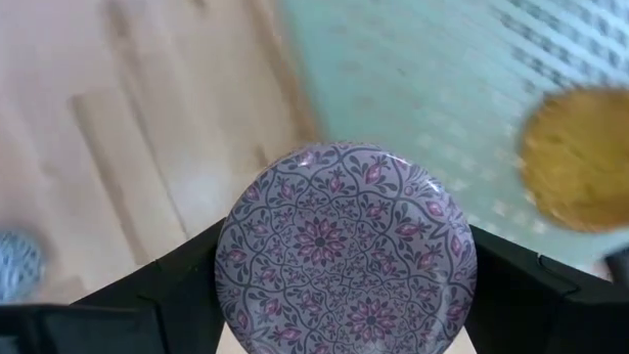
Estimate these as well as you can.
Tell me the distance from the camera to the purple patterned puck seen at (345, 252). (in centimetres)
7.6 cm from the camera.
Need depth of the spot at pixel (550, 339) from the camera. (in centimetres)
I'd estimate 6.3 cm.
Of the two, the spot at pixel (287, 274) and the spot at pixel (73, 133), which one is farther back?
The farther one is the spot at pixel (73, 133).
